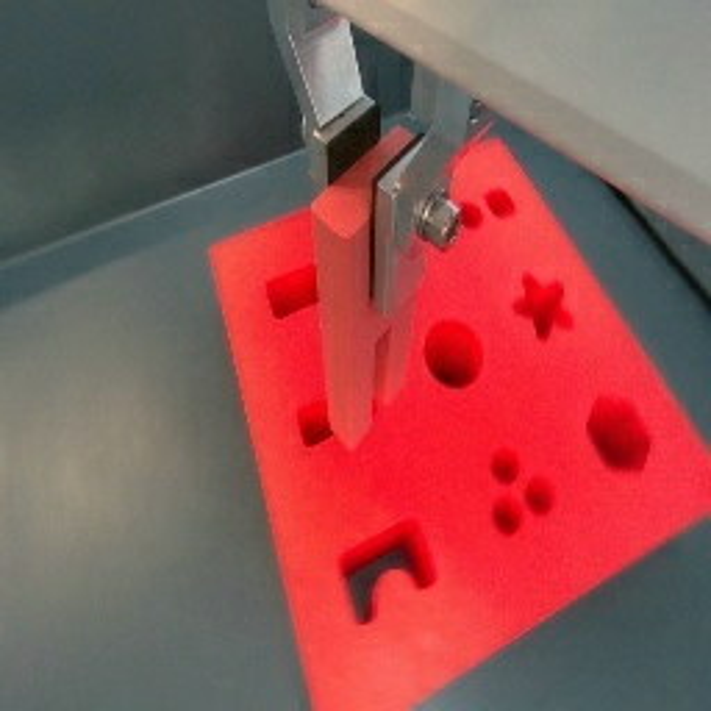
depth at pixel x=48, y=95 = 11.9 inches.
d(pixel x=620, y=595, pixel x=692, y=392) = 5.2 inches.
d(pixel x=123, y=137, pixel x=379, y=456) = 10.9 inches.
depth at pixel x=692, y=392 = 12.0 inches.
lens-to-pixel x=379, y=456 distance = 9.2 inches.
